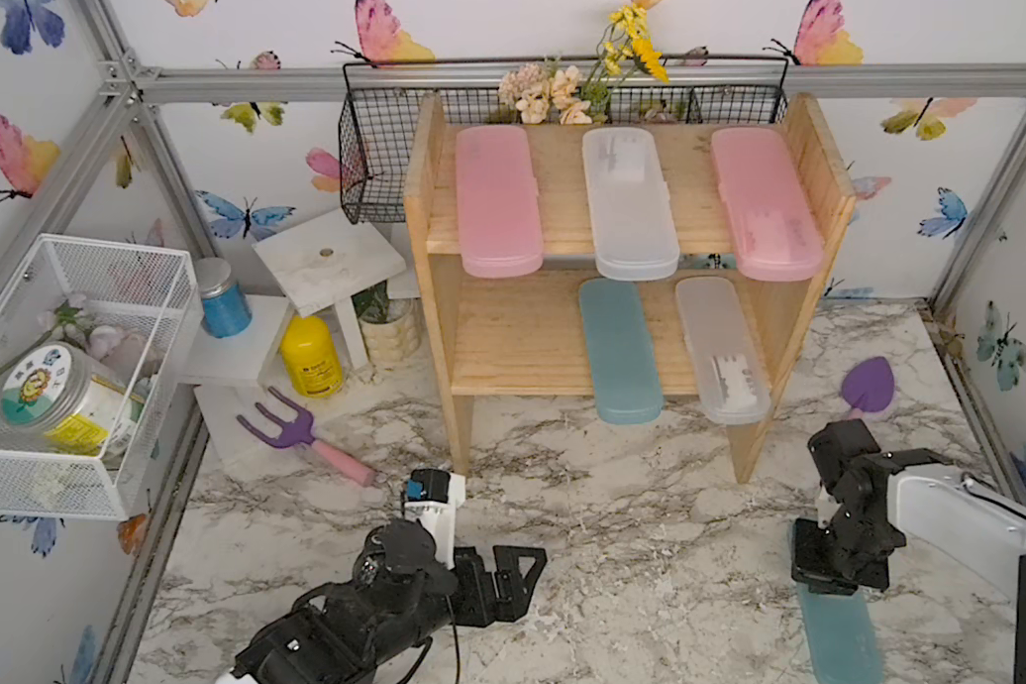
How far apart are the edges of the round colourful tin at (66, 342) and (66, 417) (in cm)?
6.8
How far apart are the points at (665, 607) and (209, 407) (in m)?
0.697
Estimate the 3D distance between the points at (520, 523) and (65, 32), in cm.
80.2
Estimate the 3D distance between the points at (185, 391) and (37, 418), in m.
0.492
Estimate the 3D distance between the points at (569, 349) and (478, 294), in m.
0.147
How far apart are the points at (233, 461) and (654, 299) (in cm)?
62.2
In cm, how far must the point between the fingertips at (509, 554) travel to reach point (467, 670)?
18.6
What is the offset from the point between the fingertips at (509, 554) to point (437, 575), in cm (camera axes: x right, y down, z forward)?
-4.8, -2.7, -18.3
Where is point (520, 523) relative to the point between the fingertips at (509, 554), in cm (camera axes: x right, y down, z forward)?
0.3, 1.0, 21.2
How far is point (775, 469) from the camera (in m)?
1.036
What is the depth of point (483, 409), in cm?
110.9
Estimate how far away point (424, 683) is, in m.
0.855
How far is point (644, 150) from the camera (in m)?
0.759
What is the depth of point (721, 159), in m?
0.756
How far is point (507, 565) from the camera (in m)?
0.679
